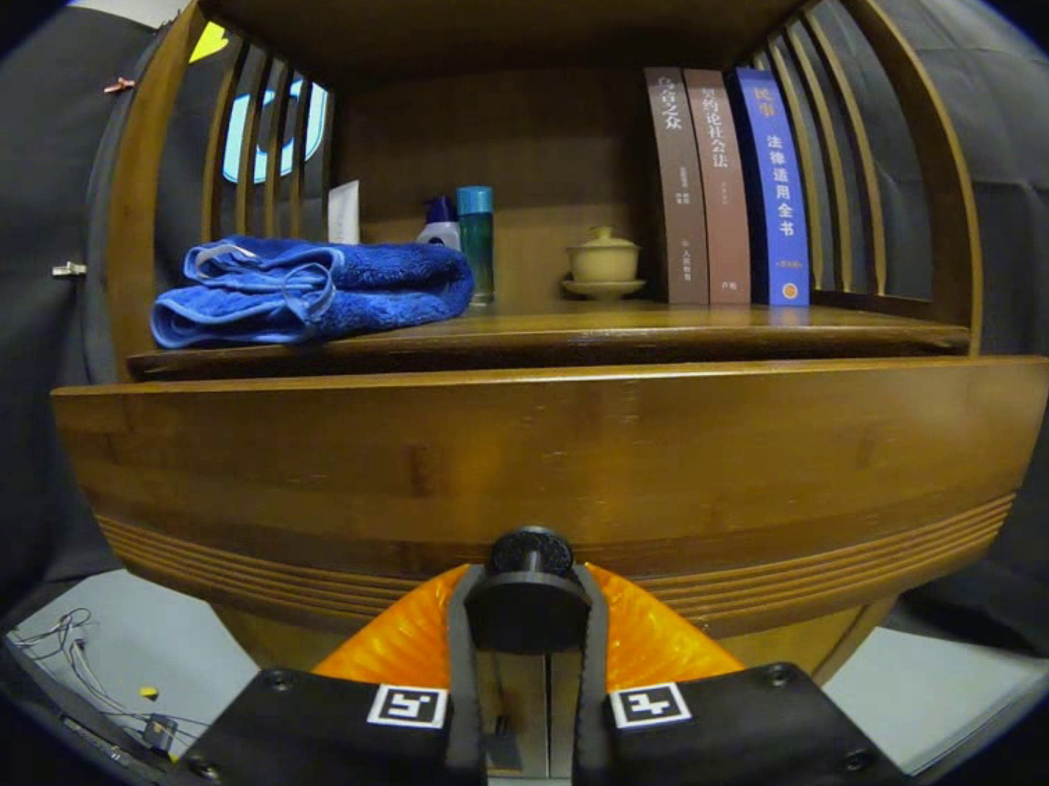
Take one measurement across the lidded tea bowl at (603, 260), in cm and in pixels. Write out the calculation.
True span ≈ 7.0 cm
Edges: (568, 263), (638, 263)
Apparent span = 638 − 568 = 70 px
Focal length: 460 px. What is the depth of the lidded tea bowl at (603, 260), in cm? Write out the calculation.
Depth = focal length × true span / apparent span = 460 × 7.0 / 70 = 46.0 cm
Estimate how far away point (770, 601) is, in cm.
15.8
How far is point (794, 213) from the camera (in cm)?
32.1
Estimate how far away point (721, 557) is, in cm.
16.1
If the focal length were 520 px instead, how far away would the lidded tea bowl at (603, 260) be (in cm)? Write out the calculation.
Depth = focal length × true span / apparent span = 520 × 7.0 / 70 = 52.0 cm
